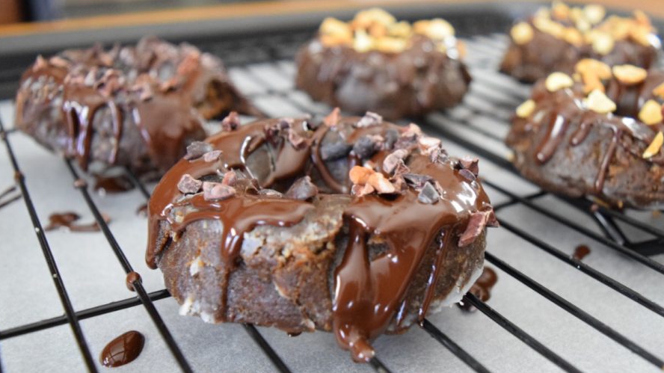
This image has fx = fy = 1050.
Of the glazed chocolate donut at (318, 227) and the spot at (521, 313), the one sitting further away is the spot at (521, 313).
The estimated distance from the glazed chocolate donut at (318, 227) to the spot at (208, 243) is 26 mm.
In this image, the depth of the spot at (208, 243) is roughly 238 mm.
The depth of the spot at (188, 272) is 242 mm.
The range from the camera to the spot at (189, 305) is 243 mm.
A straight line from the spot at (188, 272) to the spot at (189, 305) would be 8 mm long.
